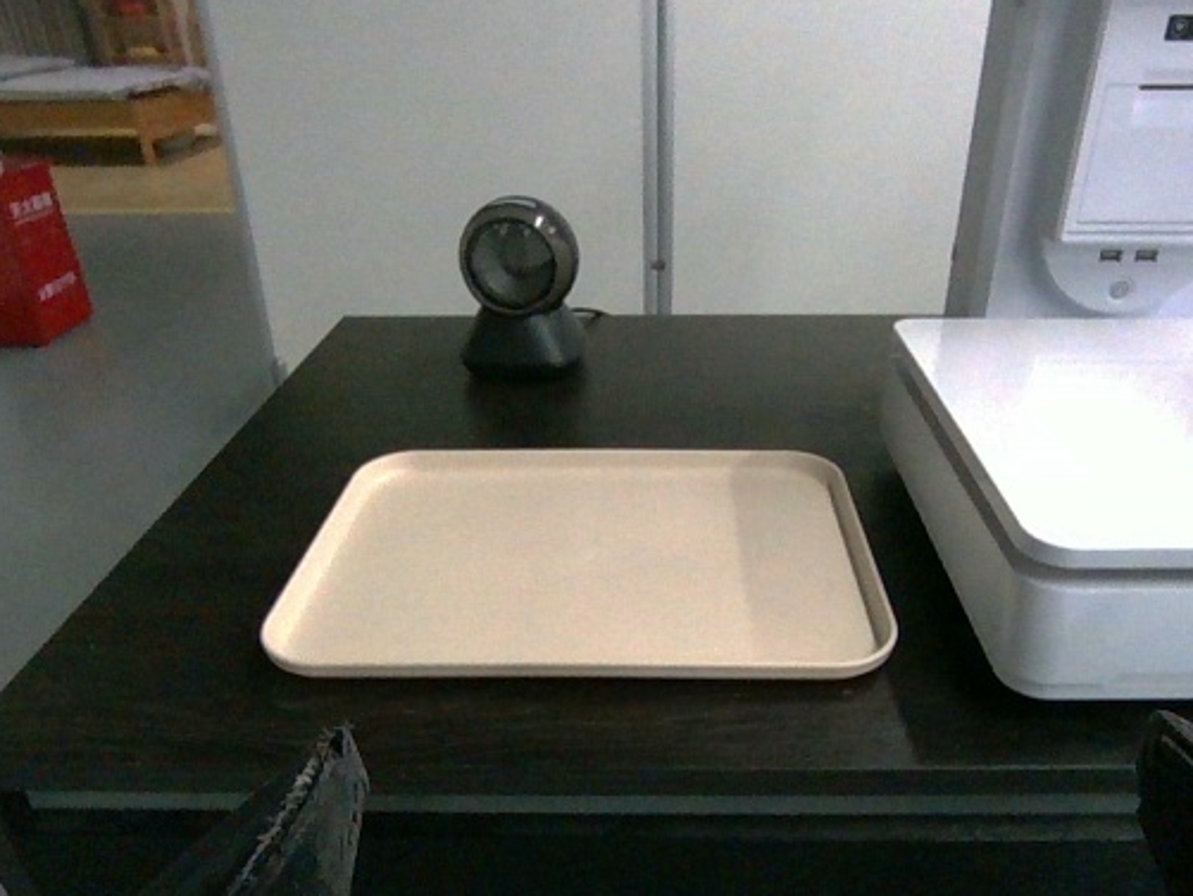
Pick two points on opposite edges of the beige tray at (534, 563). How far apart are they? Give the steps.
Real span ≈ 30.1 cm
Endpoints: (301, 562), (875, 565)
Span in the image = sqrt((875 - 301)^2 + (565 - 562)^2) = 574 px
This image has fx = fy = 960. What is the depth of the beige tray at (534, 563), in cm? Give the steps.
Depth = focal length * real span / span in the image = 960 * 30.1 / 574 = 50.3 cm
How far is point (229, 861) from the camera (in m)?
0.077
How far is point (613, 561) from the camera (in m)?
0.521
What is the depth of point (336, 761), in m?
0.094
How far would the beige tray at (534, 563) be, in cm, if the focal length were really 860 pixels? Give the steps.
Depth = focal length * real span / span in the image = 860 * 30.1 / 574 = 45.1 cm
